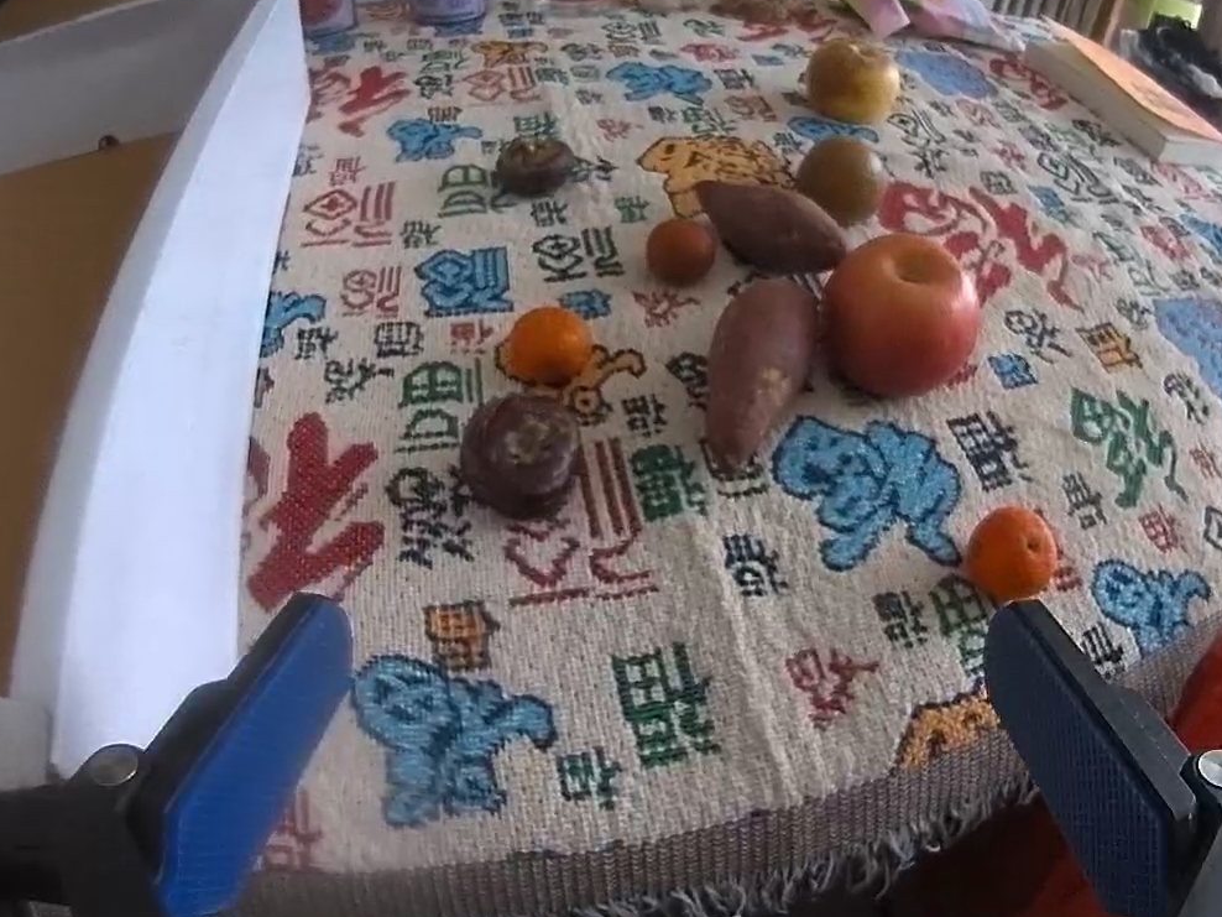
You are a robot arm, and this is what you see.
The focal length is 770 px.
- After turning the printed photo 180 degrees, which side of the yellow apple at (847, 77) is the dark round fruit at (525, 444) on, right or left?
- right
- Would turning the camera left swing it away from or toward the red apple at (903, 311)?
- away from
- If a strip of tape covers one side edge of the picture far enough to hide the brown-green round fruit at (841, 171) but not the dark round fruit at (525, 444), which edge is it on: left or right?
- right
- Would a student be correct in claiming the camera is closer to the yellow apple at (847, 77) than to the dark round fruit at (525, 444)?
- no
